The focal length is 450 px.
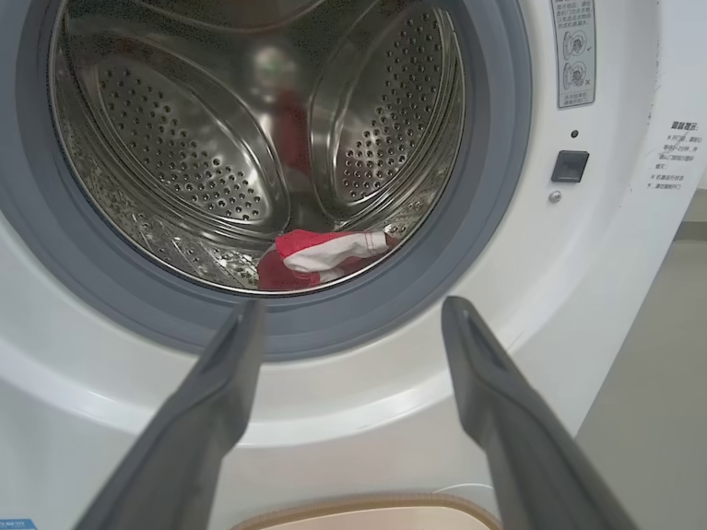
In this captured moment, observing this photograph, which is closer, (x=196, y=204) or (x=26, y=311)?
(x=26, y=311)

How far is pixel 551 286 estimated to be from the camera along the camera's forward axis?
14.20 inches

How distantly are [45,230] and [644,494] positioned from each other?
797 millimetres

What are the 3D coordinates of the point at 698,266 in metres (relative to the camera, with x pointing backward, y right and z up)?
(-1.256, 0.995, -0.006)

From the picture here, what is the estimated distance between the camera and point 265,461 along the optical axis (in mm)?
403

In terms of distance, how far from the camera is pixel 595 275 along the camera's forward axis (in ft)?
1.14

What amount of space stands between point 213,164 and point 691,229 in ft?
4.75

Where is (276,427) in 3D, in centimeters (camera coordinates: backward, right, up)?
(-40.1, -6.8, -14.7)

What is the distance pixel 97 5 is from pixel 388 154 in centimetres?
41.1

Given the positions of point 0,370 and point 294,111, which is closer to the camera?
point 0,370

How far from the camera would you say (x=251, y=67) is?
1.986 ft

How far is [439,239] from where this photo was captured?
34.9 centimetres

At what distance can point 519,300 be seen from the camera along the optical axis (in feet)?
1.22

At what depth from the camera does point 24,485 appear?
38.1 centimetres

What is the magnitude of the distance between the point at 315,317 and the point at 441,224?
0.13m

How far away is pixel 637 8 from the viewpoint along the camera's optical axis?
26.1 cm

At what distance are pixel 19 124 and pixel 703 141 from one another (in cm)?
43.8

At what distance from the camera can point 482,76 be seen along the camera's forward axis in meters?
0.28

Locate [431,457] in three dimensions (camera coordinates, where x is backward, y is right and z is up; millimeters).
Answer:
(-437, 79, -192)

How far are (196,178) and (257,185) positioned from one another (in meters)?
0.09
